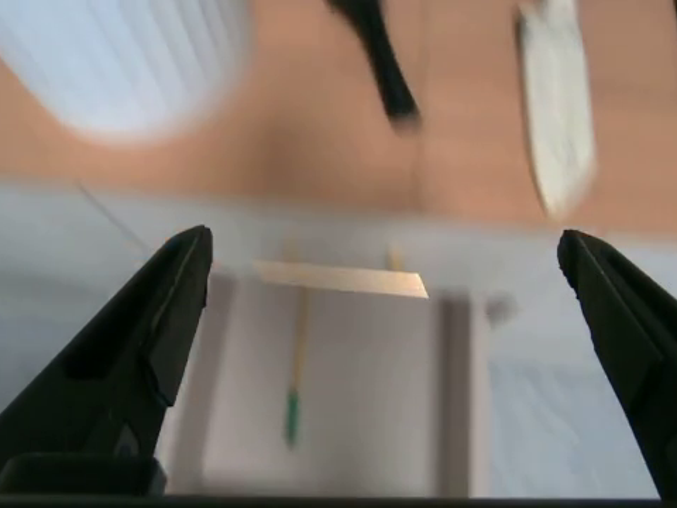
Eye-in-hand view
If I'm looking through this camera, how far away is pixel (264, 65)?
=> Roughly 0.371 meters
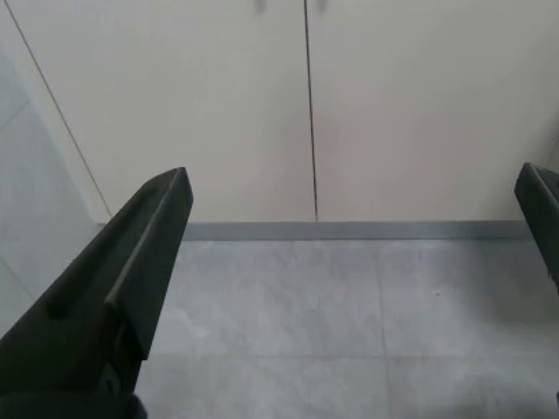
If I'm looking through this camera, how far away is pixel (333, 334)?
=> Roughly 0.871 meters
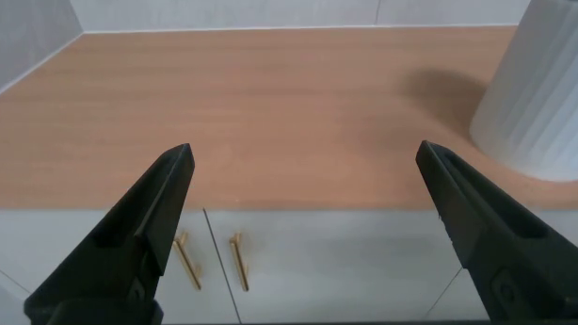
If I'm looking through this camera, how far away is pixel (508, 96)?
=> Roughly 0.388 meters
